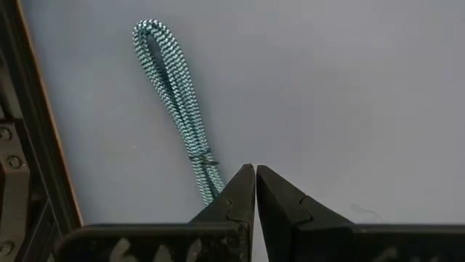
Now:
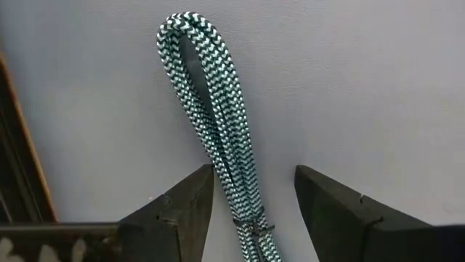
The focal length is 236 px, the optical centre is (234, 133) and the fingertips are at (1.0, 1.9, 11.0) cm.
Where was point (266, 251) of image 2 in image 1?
[212, 177]
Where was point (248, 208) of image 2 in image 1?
[200, 146]
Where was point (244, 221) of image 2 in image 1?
[196, 156]
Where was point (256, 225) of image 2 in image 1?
[205, 158]
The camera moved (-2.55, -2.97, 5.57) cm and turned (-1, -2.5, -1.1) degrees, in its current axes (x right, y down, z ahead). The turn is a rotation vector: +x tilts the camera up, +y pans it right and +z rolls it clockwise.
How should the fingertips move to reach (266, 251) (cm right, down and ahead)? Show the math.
Same point in image 1: (212, 177)
Lens distortion: small
Without the rotation = (212, 177) rotated by (1, 2.5, 1.1) degrees = (222, 172)
Disparity in y = 172 - 251 = -79 px
Pixels from centre = 172 - 133 = 39 px
Depth = (focal length * move down - pixels from centre * move ahead) / disparity = (236 * (-2.97) - 39 * 5.57) / (-79) = (-700.92 - 217.23) / (-79) = -918.15 / (-79) = 11.6 cm
Right of the camera = (x - centre x) * depth / focal length = (266 - 234) * 11.6 / 236 = 1.6 cm
Down from the camera = (y - centre y) * depth / focal length = (251 - 133) * 11.6 / 236 = 5.8 cm
Offset = (right, down, depth) - fingertips = (1.6, 5.8, 11.6) - (1.0, 1.9, 11.0) = (0.6, 3.9, 0.6) cm
Between the fingers? no
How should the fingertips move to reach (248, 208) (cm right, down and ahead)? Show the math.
Same point in image 1: (200, 146)
Lens distortion: small
Without the rotation = (200, 146) rotated by (1, 2.5, 1.1) degrees = (210, 141)
Disparity in y = 141 - 208 = -67 px
Pixels from centre = 141 - 133 = 8 px
Depth = (focal length * move down - pixels from centre * move ahead) / disparity = (236 * (-2.97) - 8 * 5.57) / (-67) = (-700.92 - 44.56) / (-67) = -745.48 / (-67) = 11.1 cm
Right of the camera = (x - centre x) * depth / focal length = (248 - 234) * 11.1 / 236 = 0.7 cm
Down from the camera = (y - centre y) * depth / focal length = (208 - 133) * 11.1 / 236 = 3.5 cm
Offset = (right, down, depth) - fingertips = (0.7, 3.5, 11.1) - (1.0, 1.9, 11.0) = (-0.3, 1.6, 0.1) cm
Between the fingers? maybe
